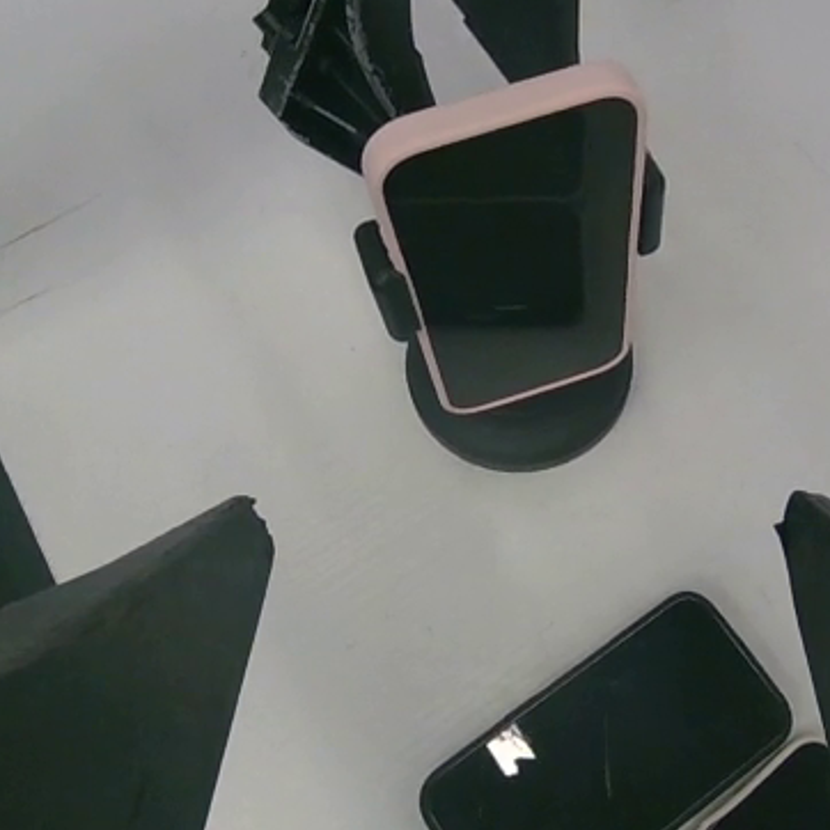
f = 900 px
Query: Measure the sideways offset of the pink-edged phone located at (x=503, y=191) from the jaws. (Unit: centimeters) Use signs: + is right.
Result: -0.7
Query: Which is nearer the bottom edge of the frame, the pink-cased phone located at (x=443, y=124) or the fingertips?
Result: the fingertips
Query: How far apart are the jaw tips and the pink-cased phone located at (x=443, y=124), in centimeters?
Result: 11.6
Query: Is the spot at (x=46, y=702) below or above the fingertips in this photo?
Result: below
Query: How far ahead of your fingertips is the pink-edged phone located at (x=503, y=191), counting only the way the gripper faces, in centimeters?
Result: 11.8
